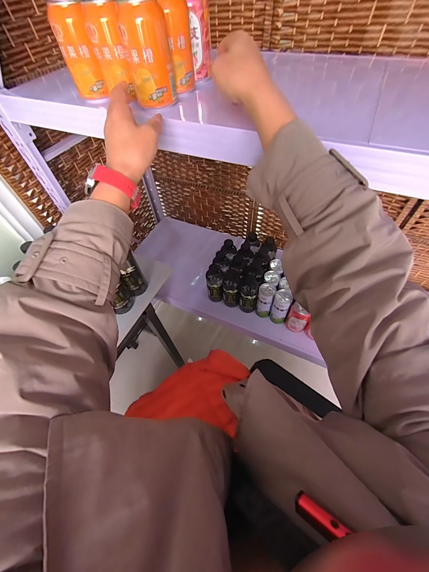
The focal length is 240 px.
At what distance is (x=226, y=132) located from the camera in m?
0.346

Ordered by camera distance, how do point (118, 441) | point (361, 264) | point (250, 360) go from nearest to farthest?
point (118, 441)
point (361, 264)
point (250, 360)

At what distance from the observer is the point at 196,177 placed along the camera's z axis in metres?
1.010

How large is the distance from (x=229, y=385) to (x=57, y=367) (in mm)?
494

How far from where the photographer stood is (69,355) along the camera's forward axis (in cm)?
21.1

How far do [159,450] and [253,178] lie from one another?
11.80 inches

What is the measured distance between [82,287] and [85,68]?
39.2 centimetres

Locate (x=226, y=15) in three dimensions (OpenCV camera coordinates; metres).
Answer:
(0.031, -0.694, 0.614)

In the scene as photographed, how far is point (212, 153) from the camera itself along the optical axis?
37.7 centimetres

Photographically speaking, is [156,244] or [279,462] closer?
[279,462]

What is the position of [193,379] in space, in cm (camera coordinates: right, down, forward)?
(-5.9, 26.7, 68.3)

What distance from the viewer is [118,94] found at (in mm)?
307

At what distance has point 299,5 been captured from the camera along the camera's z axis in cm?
54.8

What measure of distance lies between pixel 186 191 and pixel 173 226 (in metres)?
0.170

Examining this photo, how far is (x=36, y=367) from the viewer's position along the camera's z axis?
18.9 cm

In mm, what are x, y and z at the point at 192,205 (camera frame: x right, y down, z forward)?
(-106, -383, 1139)

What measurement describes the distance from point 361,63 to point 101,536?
87.2cm

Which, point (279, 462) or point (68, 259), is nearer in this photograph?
point (279, 462)

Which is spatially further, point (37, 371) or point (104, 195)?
point (104, 195)

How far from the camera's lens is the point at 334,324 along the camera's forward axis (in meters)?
0.234

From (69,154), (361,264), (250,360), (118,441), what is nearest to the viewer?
(118,441)

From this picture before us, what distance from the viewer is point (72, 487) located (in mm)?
145

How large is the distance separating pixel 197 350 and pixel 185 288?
683mm
